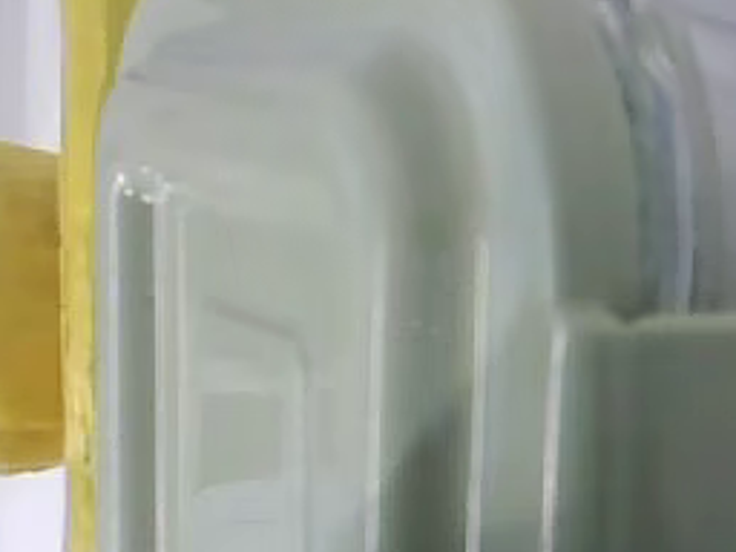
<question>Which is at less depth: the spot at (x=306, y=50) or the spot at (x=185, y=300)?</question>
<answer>The spot at (x=306, y=50).</answer>
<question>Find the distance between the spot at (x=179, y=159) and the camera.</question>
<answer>13.9 cm.</answer>
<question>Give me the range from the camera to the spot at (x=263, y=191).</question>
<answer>12.3 cm.</answer>
